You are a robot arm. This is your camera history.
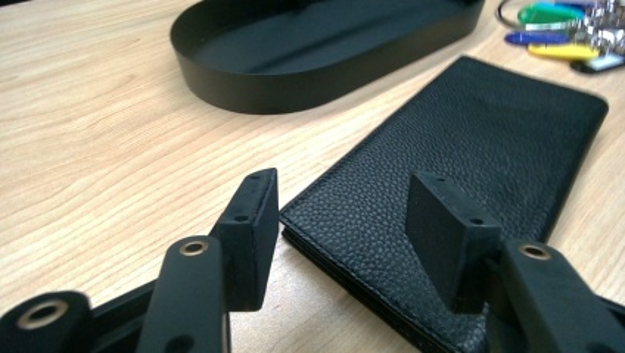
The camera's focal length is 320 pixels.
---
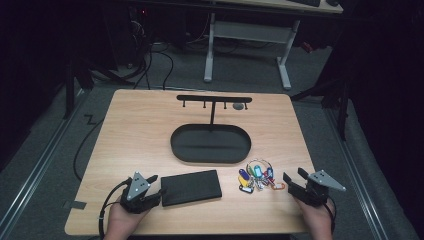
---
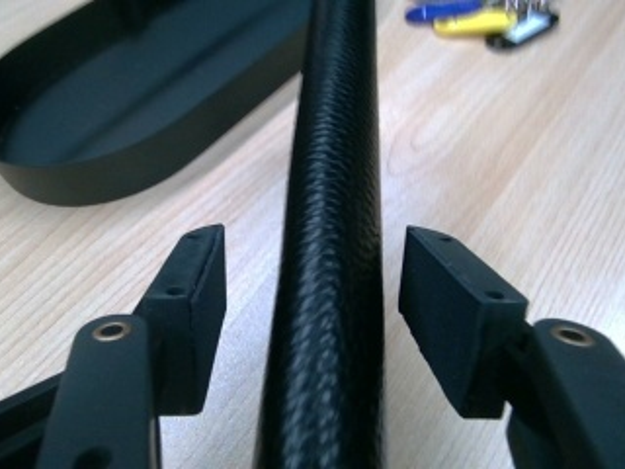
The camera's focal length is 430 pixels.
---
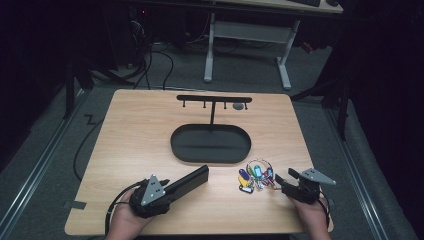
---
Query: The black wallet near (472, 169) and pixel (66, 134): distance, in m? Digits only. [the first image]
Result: 0.247
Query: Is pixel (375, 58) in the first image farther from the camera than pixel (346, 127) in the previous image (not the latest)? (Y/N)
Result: Y
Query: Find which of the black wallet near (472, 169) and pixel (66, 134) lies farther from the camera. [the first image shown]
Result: pixel (66, 134)
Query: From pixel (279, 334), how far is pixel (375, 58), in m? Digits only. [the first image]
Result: 0.181
